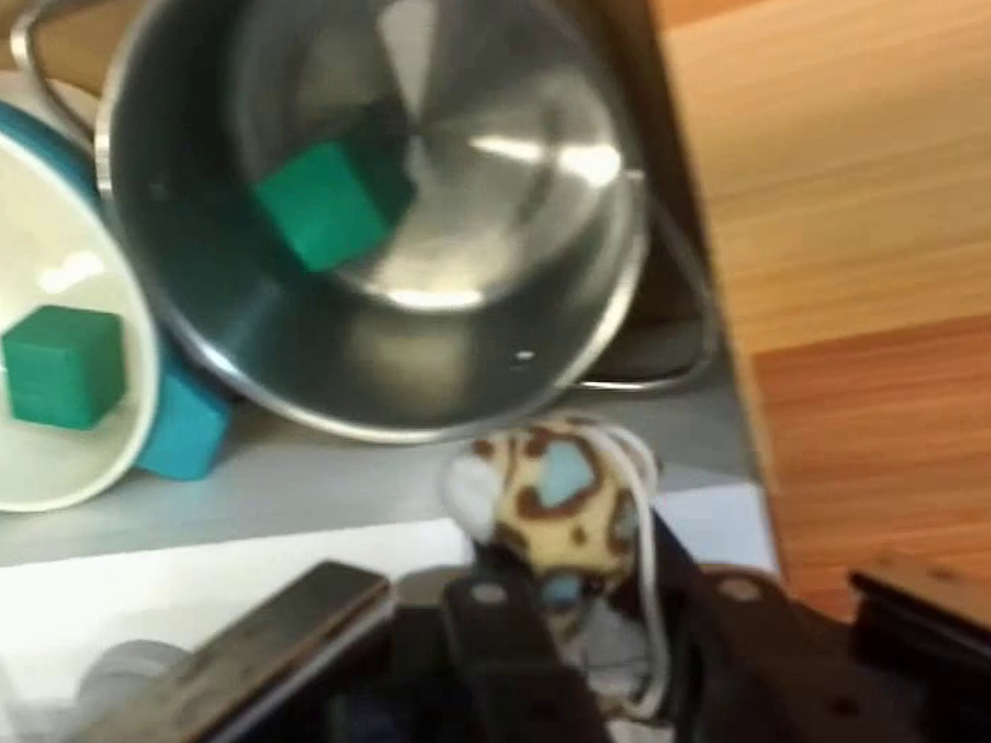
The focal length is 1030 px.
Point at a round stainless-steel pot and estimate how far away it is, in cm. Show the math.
Location: (481, 58)
Endpoints: (102, 187), (646, 187)
Size in the image = 646 - 102 = 544 px
True size ≈ 12.9 cm
Distance = focal length * true size / size in the image = 1030 * 12.9 / 544 = 24.4 cm
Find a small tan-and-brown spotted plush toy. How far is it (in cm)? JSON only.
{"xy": [558, 498], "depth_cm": 14.6}
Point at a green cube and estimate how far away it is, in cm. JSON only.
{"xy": [326, 207], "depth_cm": 27.4}
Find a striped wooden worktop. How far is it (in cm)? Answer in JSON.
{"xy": [988, 216], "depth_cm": 17.1}
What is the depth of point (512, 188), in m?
0.275
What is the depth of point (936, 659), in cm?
12.2
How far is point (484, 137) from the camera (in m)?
0.271
